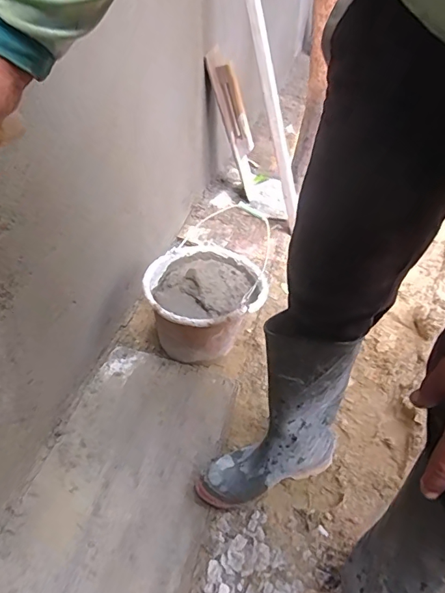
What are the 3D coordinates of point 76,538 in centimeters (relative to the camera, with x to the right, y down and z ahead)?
(-25.2, 41.6, 77.6)

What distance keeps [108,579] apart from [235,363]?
21.84 inches

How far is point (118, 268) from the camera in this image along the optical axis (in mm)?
1125

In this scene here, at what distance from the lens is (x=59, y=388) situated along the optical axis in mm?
931

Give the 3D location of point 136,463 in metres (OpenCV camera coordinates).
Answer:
(-0.173, 0.335, 0.901)

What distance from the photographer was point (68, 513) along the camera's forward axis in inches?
31.74

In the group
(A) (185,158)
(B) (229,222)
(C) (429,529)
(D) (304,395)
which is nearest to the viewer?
(C) (429,529)

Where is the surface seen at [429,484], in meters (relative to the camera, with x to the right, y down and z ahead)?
(0.187, 0.171, 0.416)

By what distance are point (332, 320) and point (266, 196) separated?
4.092ft

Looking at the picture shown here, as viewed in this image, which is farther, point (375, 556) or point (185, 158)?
point (185, 158)

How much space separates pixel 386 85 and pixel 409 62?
3.1 centimetres

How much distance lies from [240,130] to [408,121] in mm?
1175

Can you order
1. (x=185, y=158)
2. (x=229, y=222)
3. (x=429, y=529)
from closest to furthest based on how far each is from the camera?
(x=429, y=529), (x=185, y=158), (x=229, y=222)

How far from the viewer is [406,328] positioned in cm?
115.9

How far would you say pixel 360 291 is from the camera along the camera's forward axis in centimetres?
61.4

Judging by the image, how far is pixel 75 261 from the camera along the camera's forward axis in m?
0.87

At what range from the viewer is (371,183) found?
563 millimetres

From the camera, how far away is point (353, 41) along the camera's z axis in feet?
1.65

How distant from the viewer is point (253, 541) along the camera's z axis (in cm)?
81.8

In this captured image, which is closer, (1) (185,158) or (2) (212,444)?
(2) (212,444)

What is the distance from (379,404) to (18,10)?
973 mm

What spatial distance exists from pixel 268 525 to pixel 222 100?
1.31 metres

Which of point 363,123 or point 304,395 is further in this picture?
point 304,395
